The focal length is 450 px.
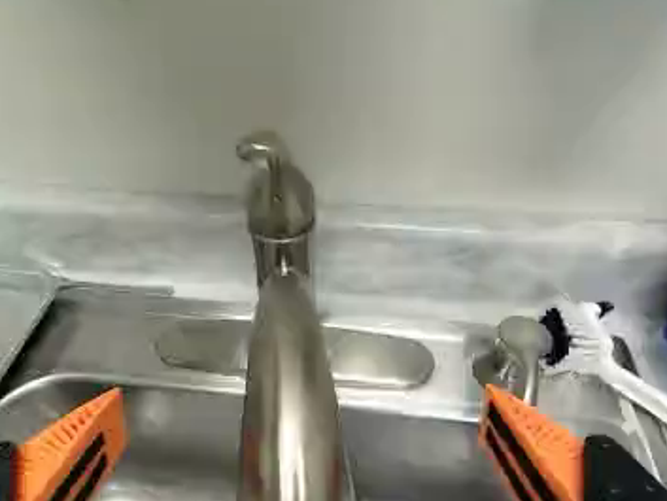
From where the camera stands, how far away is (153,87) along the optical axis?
37.0 centimetres

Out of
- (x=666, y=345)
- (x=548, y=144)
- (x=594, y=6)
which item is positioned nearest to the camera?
(x=594, y=6)

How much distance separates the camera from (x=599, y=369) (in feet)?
1.282

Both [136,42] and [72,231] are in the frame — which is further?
[72,231]

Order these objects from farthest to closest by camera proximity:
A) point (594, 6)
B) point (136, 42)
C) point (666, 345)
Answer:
point (666, 345)
point (136, 42)
point (594, 6)

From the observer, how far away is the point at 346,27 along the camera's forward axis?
0.333 metres

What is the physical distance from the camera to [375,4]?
32.2 cm

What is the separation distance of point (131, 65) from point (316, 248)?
217 millimetres

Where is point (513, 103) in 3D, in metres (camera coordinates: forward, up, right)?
(0.362, 0.109, 0.133)

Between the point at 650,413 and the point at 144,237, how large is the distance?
483 mm

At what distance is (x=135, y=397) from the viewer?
1.328ft

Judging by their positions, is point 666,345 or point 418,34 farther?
point 666,345

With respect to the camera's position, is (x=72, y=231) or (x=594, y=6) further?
(x=72, y=231)

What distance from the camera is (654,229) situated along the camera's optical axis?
1.377 feet

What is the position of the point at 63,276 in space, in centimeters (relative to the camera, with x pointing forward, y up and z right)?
(47.8, -2.9, -29.9)

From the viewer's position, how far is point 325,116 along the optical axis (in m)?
0.378

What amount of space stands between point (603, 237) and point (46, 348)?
0.526 meters

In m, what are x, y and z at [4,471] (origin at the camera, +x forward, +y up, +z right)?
(0.111, -0.060, -0.090)

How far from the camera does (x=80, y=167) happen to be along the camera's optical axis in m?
0.428

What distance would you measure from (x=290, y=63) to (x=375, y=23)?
2.61 inches

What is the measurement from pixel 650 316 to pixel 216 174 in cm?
42.8

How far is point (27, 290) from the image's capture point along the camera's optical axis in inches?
17.76
